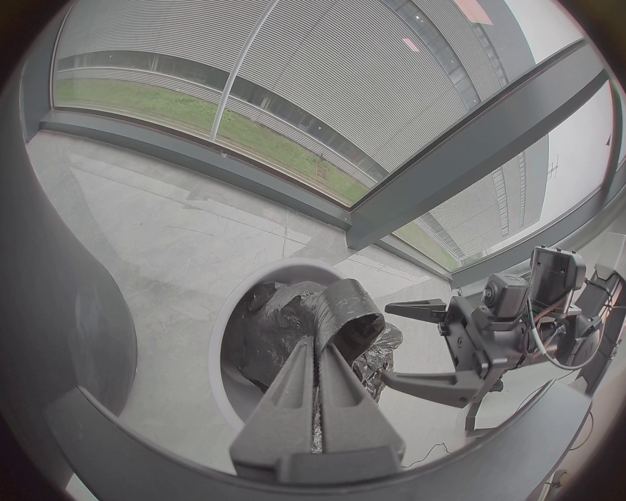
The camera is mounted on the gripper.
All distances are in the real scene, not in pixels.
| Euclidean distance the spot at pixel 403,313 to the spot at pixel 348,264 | 44 cm |
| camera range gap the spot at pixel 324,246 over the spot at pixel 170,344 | 35 cm |
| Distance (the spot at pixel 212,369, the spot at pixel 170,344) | 24 cm |
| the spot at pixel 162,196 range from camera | 33 cm |
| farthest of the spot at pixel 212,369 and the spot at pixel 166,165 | the spot at pixel 166,165 |
